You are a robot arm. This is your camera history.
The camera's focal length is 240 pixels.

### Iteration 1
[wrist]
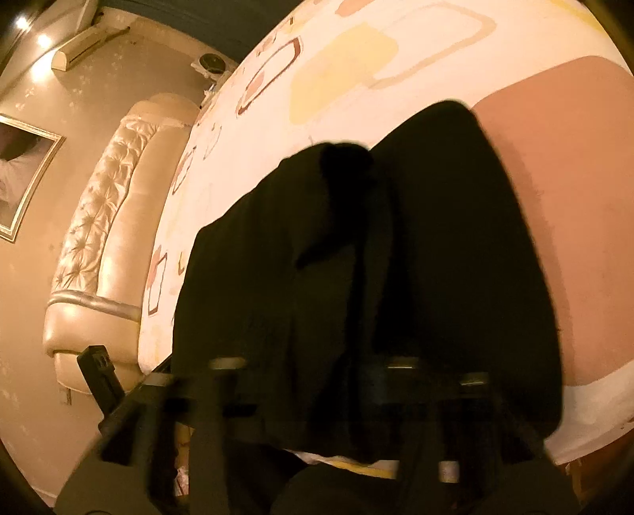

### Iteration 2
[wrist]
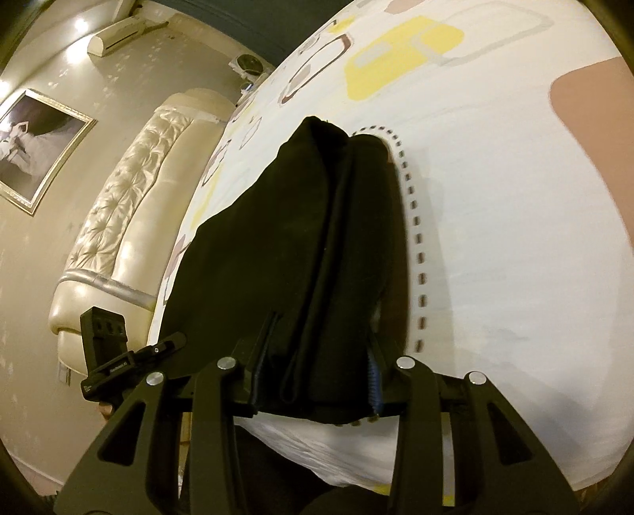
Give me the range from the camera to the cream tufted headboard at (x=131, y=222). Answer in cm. 96.7
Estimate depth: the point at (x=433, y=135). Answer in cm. 14.3
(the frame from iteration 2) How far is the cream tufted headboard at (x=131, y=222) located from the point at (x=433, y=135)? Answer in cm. 131.3
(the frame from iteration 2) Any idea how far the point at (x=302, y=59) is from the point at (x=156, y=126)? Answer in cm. 118.6
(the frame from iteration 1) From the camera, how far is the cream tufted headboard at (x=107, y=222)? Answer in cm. 93.0
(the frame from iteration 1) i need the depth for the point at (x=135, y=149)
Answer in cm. 113.0
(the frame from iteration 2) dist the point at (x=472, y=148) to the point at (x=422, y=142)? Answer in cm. 4.2
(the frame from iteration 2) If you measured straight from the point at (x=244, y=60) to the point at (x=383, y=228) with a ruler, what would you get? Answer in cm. 293.6
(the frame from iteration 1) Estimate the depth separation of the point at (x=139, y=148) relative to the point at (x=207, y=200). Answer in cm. 66.2
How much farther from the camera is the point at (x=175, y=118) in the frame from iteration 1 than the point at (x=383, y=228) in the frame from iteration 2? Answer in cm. 119.7
